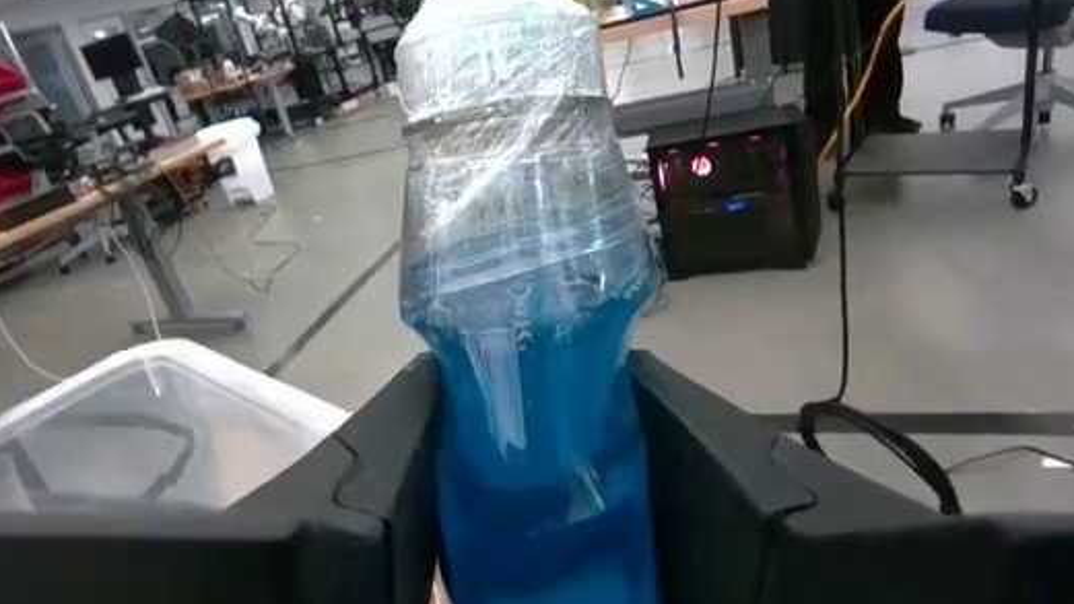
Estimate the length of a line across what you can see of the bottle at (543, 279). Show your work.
Physical size: about 3.5 cm
Edge pixels: (400, 283), (655, 277)
Size in pixels = sqrt((655 - 400)^2 + (283 - 277)^2) = 255 px
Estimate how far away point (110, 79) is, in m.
5.049
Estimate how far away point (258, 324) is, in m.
2.837
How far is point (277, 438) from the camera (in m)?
0.228
